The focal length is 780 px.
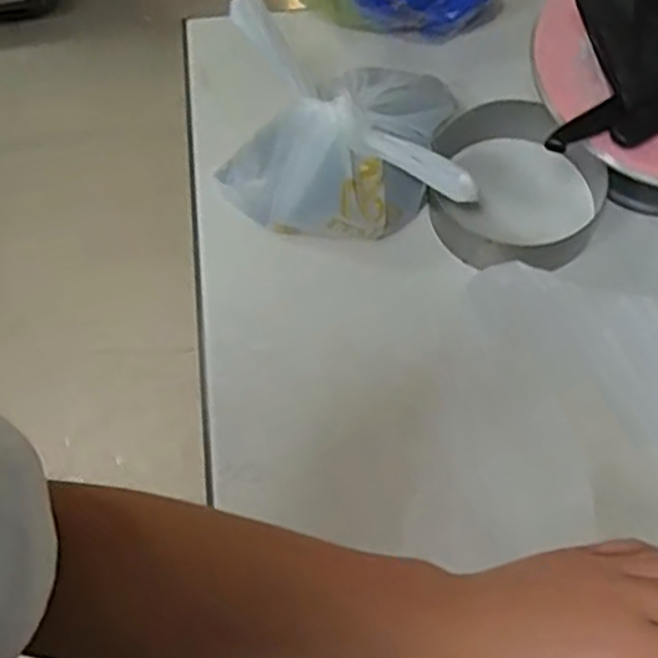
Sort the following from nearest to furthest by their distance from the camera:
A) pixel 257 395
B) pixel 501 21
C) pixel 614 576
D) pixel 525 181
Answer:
pixel 614 576
pixel 257 395
pixel 525 181
pixel 501 21

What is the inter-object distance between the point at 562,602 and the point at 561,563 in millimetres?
24

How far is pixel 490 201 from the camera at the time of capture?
82.2 cm

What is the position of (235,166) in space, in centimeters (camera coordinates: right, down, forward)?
(-9.3, -16.6, 81.1)

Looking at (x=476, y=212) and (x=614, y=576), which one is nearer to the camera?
(x=614, y=576)

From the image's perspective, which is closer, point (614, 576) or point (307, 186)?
point (614, 576)

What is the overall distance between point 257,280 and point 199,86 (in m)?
0.253

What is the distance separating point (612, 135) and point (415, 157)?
6.76 inches

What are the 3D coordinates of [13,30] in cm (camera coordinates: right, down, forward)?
(-93.4, -89.4, 244.1)

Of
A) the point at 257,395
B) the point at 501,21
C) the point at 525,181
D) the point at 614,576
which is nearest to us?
the point at 614,576

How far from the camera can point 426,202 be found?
0.771 metres

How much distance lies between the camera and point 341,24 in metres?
0.907

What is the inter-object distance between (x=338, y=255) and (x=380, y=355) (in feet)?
0.472

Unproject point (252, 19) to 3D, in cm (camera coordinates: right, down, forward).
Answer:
(-6.4, -26.9, 68.7)

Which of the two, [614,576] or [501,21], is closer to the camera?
[614,576]

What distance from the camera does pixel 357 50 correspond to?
3.017 ft

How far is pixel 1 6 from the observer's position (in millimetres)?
2486

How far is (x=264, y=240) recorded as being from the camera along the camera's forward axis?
0.789 metres

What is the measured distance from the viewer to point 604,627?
359mm

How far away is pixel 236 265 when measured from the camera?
2.611 ft

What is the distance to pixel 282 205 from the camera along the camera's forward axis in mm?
767

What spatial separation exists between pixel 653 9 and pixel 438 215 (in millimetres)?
268

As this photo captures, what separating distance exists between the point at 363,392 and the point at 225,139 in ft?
1.132
